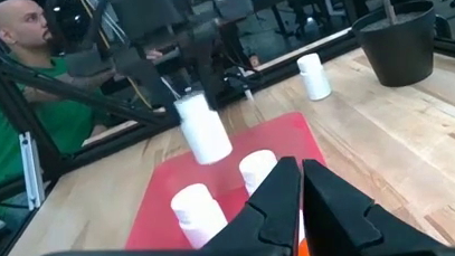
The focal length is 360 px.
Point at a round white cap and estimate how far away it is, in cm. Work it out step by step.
Pixel: (256, 166)
Edges: (243, 179), (271, 152)
Size in the image = sqrt((271 - 243)**2 + (179 - 152)**2) = 39 px
Real size ~ 3.8 cm
Depth = focal length * real size / size in the image = 360 * 3.8 / 39 = 35.1 cm
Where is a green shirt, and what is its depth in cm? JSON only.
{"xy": [65, 115], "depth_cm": 151.7}
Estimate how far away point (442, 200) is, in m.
0.315
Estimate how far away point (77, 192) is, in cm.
65.5
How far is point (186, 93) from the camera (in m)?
0.380
